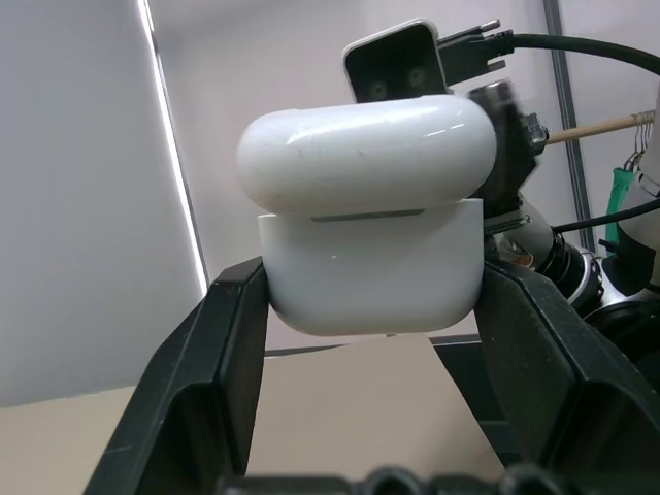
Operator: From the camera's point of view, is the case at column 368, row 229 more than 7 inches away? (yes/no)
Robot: No
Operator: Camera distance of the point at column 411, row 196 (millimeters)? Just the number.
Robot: 76
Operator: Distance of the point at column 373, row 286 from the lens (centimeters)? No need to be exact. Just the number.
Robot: 9
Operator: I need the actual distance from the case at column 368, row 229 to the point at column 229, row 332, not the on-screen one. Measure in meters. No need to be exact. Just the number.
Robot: 0.04
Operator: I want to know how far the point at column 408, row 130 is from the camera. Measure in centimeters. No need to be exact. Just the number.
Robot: 7
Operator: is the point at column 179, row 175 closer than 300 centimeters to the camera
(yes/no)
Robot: Yes
